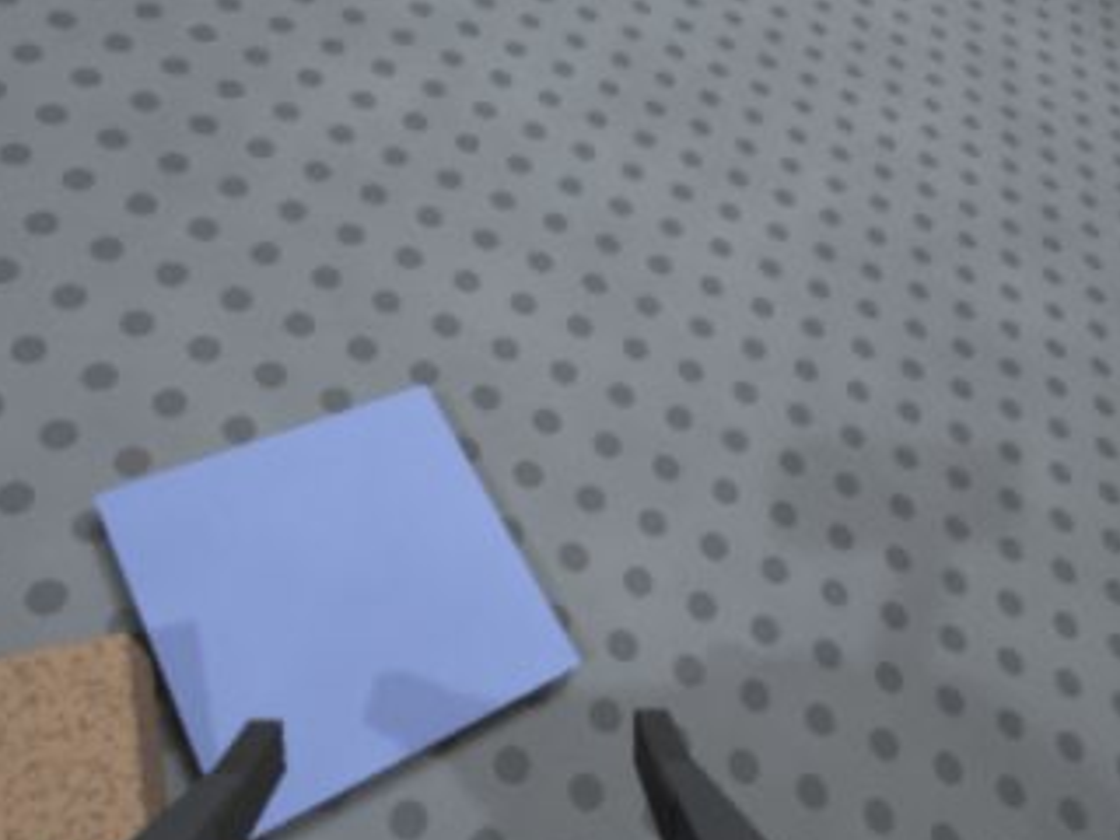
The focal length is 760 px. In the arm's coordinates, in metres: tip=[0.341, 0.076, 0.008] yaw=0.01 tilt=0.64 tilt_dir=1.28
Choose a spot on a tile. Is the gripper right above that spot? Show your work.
Tile: pixel (334, 596)
Spot straight below the gripper: (429, 768)
Offset right in the image ≈ -0.027 m
Offset up in the image ≈ 0.042 m
Image right, in the arm's axes = (cos(yaw), sin(yaw)) = (cos(0.01), sin(0.01)) = (1.000, 0.010)
Image up, in the arm's axes = (-sin(yaw), cos(yaw)) = (-0.010, 1.000)
Move = offset right · image right + offset up · image up = -0.027 · (1.000, 0.010) + 0.042 · (-0.010, 1.000) = (-0.027, 0.042) m
Goal = tip + move = (0.341, 0.076) + (-0.027, 0.042) = (0.314, 0.118) m
Distance to move = √((-0.027)² + 0.042²) = 0.050 m
Lined up (within 0.02 m)? 0.050 ≥ 0.02, so no
